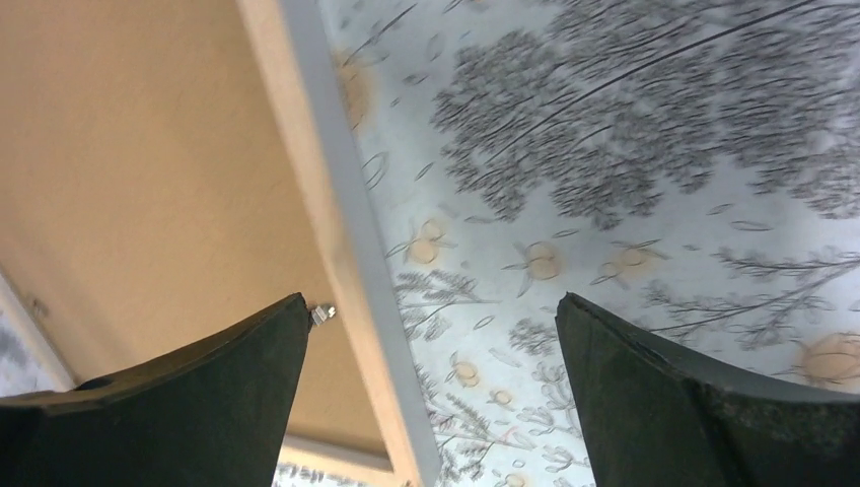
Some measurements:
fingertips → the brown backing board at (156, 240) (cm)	16.8
